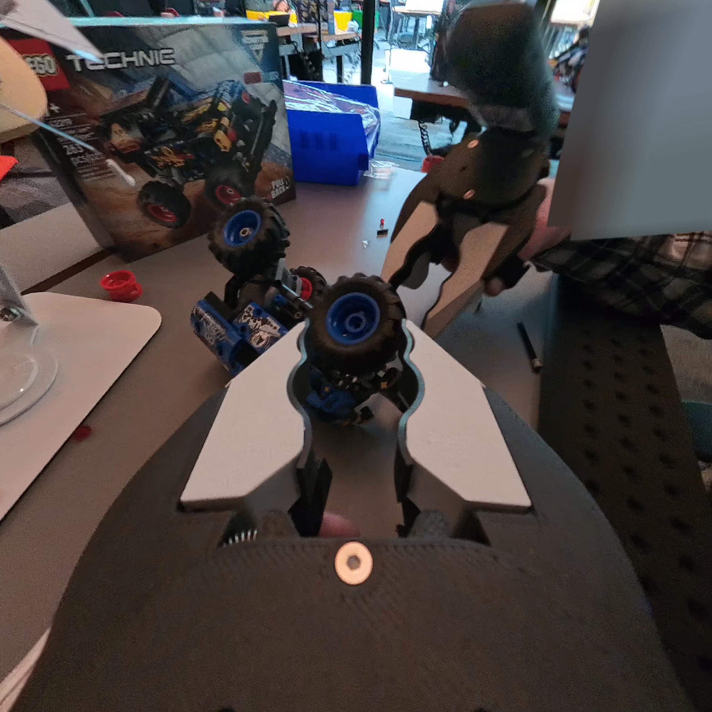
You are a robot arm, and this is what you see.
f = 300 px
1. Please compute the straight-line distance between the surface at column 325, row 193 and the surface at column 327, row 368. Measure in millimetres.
440 millimetres
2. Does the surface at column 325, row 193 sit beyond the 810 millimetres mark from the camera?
no
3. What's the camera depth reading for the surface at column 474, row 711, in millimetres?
36 millimetres
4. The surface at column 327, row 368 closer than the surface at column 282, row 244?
yes
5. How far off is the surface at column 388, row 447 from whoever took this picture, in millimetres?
224 millimetres
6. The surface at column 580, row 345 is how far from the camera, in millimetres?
268 millimetres
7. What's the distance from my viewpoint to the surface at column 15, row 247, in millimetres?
373 millimetres
